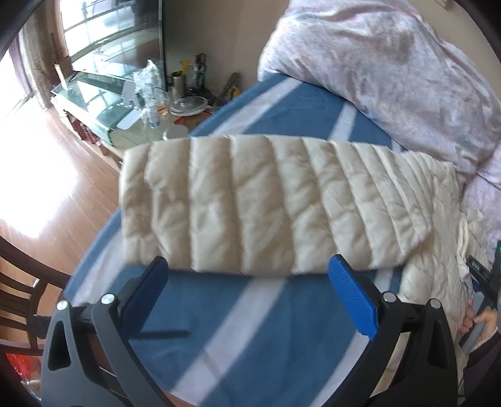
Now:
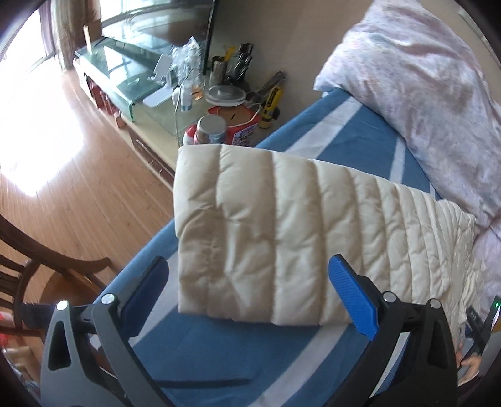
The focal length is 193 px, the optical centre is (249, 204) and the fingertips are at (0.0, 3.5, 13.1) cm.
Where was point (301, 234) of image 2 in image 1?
[206, 191]
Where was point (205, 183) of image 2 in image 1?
[137, 169]
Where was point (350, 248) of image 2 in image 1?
[265, 200]
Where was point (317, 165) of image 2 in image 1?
[231, 139]
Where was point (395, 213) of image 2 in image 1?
[329, 165]
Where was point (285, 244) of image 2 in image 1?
[197, 202]
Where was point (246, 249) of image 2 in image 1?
[165, 209]
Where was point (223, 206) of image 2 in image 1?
[149, 182]
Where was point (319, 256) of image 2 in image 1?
[228, 207]
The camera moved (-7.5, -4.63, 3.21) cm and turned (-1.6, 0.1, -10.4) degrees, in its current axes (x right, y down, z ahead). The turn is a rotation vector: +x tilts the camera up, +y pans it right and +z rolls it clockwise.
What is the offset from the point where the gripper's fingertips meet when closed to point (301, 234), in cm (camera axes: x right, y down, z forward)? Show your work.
Match in image 1: (206, 191)
Lens distortion: small
With the camera's turn undone = (206, 191) rotated by (1.6, -0.1, 10.4) degrees = (209, 178)
Shift in x = 209 − 301 = -92 px
Pixels from centre = 209 − 249 = -40 px
Depth = (focal length × move right − pixels from centre × move ahead) / shift = (193 × (-7.5) − (-40) × 3.21) / (-92) = (-1447.5 − (-128.4)) / (-92) = -1319.1 / (-92) = 14.3 cm
Right of the camera ≈ 4.0 cm
Down from the camera ≈ 2.3 cm
From the fingertips = (right, down, depth) − fingertips = (4.0, 2.3, 14.3) − (0.0, 3.5, 13.1) = (4.0, -1.2, 1.2) cm
Between the fingers? maybe
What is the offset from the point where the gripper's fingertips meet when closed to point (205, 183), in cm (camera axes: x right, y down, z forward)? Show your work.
Match in image 1: (137, 169)
Lens distortion: too large to triangulate
Depth by eye ≈ 14.2 cm
Right of the camera = (x − centre x) × depth / focal length = (205 − 249) × 14.2 / 193 = -3.2 cm
Down from the camera = (y − centre y) × depth / focal length = (183 − 204) × 14.2 / 193 = -1.5 cm
From the fingertips = (right, down, depth) − fingertips = (-3.2, -1.5, 14.2) − (0.0, 3.5, 13.1) = (-3.2, -5.0, 1.1) cm
Between the fingers? no
